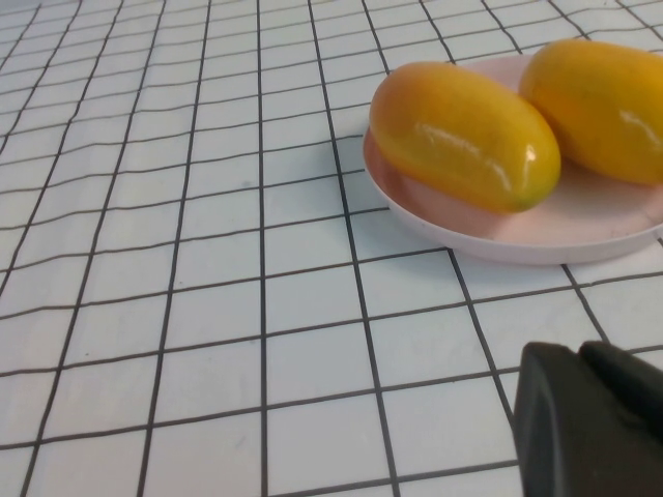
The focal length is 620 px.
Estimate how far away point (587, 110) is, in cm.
30.1
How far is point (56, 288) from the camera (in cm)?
33.5
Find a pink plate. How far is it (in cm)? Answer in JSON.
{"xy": [595, 217], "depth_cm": 30.7}
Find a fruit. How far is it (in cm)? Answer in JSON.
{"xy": [597, 90], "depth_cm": 30.0}
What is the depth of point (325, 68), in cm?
48.0
